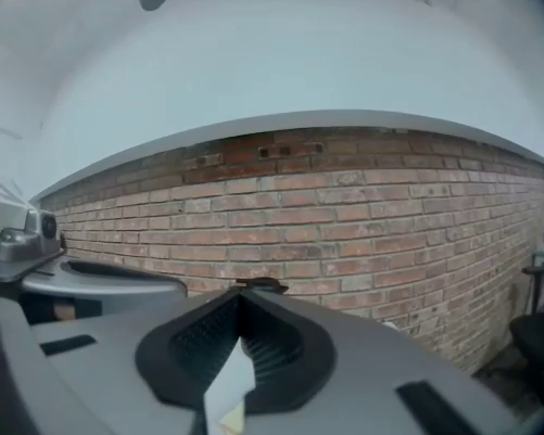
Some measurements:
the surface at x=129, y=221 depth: 57.2 cm
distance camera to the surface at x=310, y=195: 53.4 cm
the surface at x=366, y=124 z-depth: 47.7 cm
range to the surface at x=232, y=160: 55.5 cm
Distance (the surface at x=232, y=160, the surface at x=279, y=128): 19.5 cm
